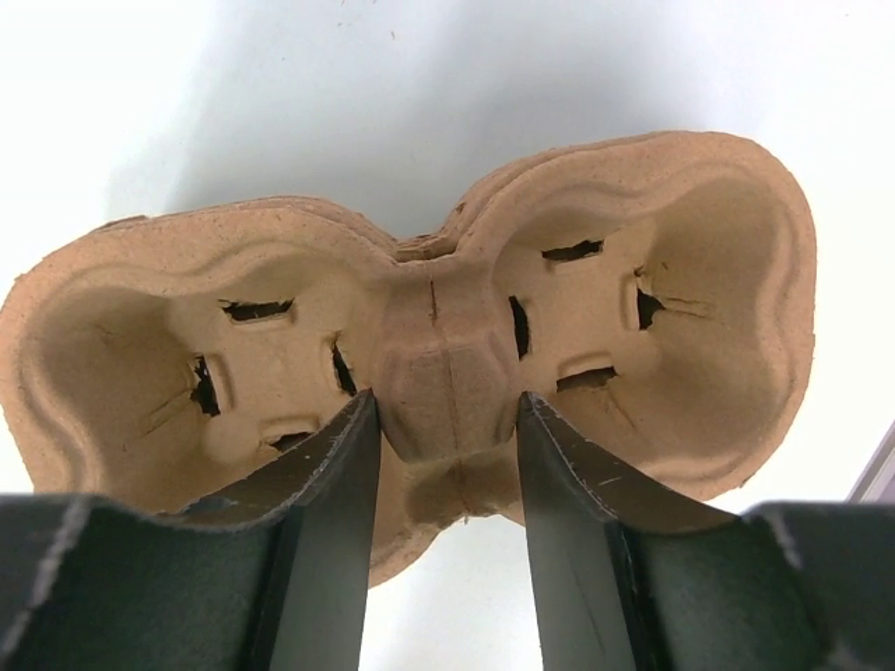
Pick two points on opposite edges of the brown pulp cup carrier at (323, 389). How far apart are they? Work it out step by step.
Real span ≈ 20.8 cm
Endpoints: (15, 440), (813, 309)
Span in the image = √((813 − 15)² + (440 − 309)²) = 809 px
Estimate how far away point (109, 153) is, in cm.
17.8
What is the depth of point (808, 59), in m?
0.212
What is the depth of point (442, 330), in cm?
12.5
